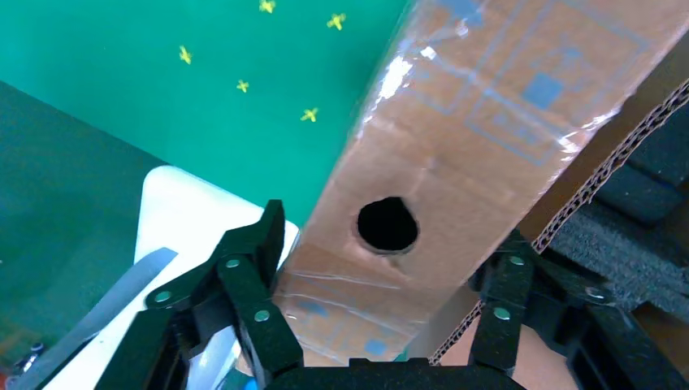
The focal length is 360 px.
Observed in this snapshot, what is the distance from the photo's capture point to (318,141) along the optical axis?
15.14 inches

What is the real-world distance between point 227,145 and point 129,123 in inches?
4.99

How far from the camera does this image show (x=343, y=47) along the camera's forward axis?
0.33 metres

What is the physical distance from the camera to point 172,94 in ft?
1.28

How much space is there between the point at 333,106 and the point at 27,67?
14.54 inches

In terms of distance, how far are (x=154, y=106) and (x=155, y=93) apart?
1.6cm

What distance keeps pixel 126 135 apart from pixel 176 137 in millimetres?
72

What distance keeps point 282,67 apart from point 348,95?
0.07 m

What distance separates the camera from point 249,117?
1.270 feet

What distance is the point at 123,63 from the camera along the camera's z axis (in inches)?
15.06

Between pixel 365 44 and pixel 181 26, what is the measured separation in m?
0.18

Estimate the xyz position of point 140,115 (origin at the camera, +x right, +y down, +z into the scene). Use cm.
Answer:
(-24.3, -9.8, 41.5)

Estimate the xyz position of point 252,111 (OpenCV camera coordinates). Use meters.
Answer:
(-0.102, -0.094, 0.383)

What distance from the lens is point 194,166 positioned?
438 millimetres

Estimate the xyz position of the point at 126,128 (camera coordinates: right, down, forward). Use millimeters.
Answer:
(-270, -86, 431)

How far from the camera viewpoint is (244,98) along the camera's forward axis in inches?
14.85

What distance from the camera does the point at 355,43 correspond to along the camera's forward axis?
0.33 m

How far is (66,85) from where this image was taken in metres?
0.41
